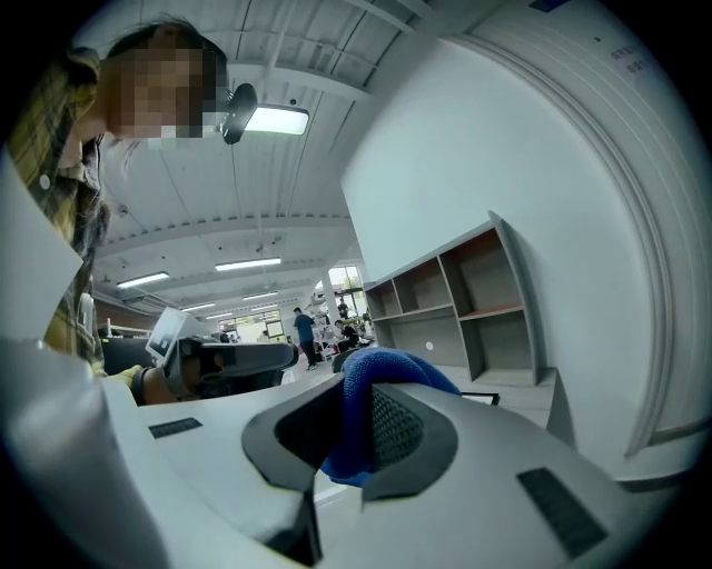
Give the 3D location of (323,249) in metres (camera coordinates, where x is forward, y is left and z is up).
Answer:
(4.048, 0.816, 0.912)

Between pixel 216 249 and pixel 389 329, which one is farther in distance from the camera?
pixel 216 249

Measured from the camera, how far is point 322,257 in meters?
4.464

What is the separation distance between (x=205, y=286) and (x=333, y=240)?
3.563 metres

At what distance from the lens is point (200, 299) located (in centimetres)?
382.7

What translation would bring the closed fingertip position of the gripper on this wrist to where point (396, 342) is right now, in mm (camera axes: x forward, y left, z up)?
(1044, -296, -352)

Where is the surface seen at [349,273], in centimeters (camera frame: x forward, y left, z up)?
(449.0, 17.1, 33.4)

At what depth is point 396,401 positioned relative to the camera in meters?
0.071

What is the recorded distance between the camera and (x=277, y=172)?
171.2 centimetres

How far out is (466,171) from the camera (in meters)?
0.573

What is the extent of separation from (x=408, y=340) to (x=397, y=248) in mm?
603

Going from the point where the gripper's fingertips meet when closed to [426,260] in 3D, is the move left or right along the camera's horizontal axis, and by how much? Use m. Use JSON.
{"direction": "right", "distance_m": 0.317}

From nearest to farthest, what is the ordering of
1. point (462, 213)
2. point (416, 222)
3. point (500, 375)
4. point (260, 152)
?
point (500, 375)
point (462, 213)
point (416, 222)
point (260, 152)

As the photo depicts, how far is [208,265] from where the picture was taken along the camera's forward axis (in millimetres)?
2989

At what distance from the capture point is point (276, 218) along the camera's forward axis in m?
2.508

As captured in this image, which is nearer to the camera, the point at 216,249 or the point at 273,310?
the point at 216,249

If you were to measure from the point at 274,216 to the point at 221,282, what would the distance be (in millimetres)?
2672

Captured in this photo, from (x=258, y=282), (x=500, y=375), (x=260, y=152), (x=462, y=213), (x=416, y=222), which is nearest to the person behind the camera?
(x=500, y=375)

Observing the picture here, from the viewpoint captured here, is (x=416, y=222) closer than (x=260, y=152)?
Yes

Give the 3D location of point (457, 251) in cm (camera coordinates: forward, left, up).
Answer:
(65.8, -44.1, 15.1)

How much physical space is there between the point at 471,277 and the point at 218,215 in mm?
3012

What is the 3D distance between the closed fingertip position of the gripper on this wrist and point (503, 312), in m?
0.605

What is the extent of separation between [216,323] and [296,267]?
10.221 ft

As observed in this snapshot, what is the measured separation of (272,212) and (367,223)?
6.300 feet

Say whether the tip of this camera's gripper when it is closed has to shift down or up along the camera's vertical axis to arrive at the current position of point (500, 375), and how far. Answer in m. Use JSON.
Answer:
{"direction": "down", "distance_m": 0.304}

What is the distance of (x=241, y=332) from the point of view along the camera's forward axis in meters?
4.205

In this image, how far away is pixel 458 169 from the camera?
23.67 inches
